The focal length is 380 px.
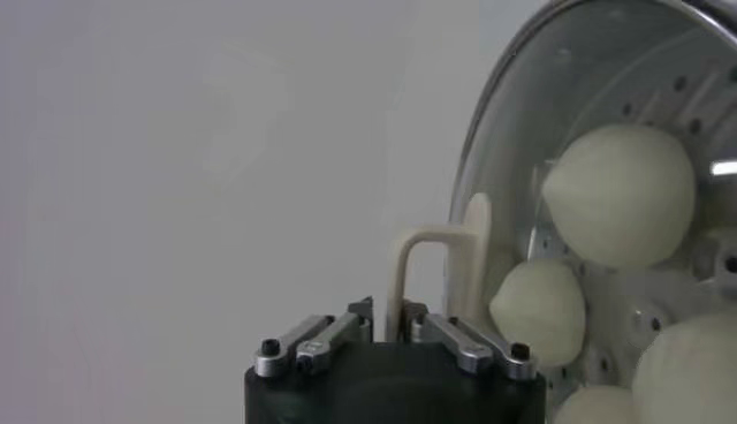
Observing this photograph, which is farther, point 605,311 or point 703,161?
point 605,311

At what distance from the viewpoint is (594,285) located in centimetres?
24.6

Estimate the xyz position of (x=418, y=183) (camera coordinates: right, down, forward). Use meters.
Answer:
(0.068, -0.047, 0.519)

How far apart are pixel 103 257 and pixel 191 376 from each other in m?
0.189

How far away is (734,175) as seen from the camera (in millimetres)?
155

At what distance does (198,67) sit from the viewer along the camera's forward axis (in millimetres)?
488

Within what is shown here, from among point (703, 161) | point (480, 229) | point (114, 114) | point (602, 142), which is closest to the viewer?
point (703, 161)

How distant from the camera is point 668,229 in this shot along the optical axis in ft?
0.592

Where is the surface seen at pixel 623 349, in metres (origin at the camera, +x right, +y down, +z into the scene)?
(0.145, 0.075, 0.214)

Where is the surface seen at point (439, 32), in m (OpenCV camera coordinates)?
(0.098, -0.257, 0.526)

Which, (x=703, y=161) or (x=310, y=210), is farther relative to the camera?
(x=310, y=210)

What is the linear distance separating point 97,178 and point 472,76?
51.0 centimetres

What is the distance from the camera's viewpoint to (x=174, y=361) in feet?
1.611

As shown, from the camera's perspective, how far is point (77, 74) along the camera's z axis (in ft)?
1.540

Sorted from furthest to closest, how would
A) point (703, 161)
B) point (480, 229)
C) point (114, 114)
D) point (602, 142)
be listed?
point (114, 114)
point (480, 229)
point (602, 142)
point (703, 161)

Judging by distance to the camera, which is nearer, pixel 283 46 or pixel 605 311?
pixel 605 311

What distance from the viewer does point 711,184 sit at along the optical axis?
6.53 inches

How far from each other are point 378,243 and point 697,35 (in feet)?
1.261

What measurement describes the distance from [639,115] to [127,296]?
0.560 m

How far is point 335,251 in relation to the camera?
0.508 m

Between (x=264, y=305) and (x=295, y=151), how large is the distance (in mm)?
208

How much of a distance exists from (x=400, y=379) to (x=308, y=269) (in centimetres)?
36.8

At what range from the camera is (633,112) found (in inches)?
8.38
